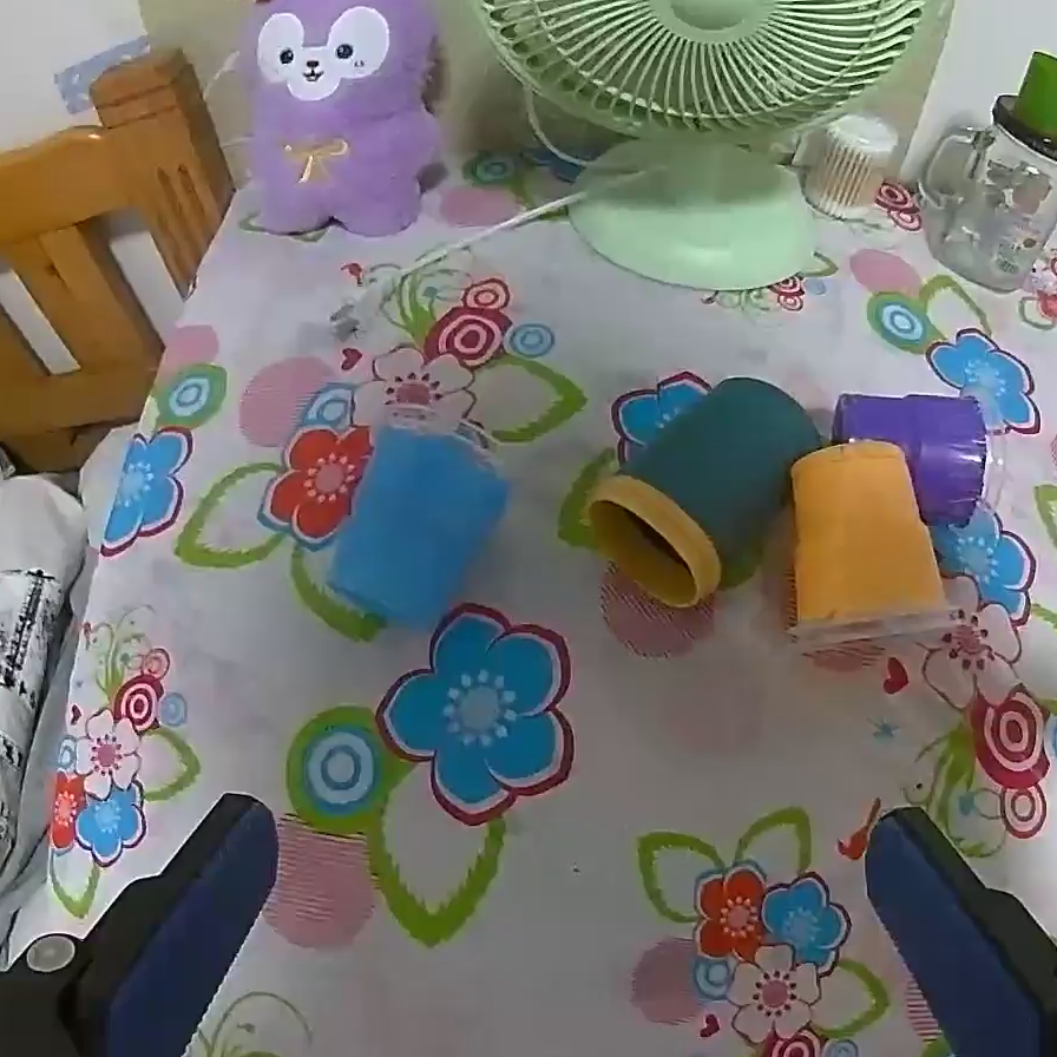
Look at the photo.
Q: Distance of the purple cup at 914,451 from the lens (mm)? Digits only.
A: 307
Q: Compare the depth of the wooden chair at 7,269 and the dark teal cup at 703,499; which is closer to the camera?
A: dark teal cup
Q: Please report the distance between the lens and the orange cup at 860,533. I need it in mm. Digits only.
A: 278
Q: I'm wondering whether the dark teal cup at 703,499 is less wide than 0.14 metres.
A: Yes.
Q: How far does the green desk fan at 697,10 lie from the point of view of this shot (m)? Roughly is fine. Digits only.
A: 0.22
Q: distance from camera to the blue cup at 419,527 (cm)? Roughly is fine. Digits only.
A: 29
